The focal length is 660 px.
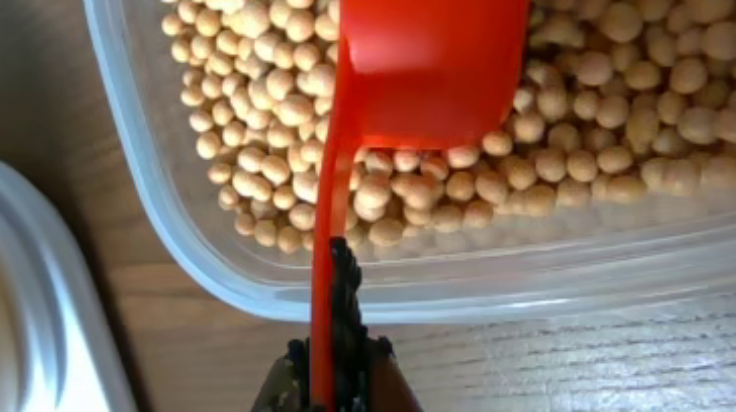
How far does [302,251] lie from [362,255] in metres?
0.02

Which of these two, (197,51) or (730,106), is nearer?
(730,106)

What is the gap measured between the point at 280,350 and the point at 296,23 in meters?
0.14

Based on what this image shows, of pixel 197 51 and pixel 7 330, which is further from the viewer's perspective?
pixel 7 330

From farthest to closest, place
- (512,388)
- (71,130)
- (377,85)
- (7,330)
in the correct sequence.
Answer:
(71,130)
(7,330)
(512,388)
(377,85)

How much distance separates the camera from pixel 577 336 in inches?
7.46

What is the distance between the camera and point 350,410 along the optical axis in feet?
0.25

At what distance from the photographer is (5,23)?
0.29 metres

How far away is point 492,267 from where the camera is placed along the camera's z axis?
12.8cm

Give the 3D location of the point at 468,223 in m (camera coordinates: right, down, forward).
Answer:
(0.020, 0.003, 0.137)

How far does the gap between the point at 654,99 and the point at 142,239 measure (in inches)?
8.49

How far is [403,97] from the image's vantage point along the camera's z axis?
113 mm

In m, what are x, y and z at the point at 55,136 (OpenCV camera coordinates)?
(-0.143, -0.032, 0.288)

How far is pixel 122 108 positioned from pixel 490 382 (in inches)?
5.31

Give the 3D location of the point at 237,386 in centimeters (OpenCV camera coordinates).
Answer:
(-5.3, 7.3, 26.7)

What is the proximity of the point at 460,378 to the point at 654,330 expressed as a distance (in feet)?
0.20

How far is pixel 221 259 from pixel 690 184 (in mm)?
99

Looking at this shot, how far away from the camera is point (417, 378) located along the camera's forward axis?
22.1 cm

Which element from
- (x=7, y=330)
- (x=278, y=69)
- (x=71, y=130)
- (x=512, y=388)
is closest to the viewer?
(x=278, y=69)

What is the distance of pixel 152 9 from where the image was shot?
156mm

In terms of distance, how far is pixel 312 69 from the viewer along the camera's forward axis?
5.80 inches

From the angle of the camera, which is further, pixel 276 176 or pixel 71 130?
pixel 71 130

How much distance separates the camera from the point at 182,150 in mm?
159
